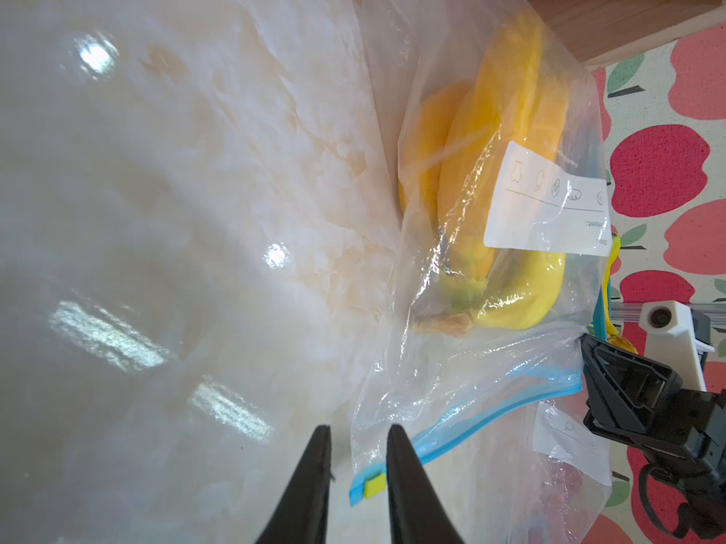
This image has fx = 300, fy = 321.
### Tell me the distance from the viewpoint to pixel (612,85).
495 millimetres

### From this vantage point, how far off is pixel (340,94)?
189 millimetres

### Which object has the greater depth, pixel (239,338) or pixel (322,209)?
Pixel (322,209)

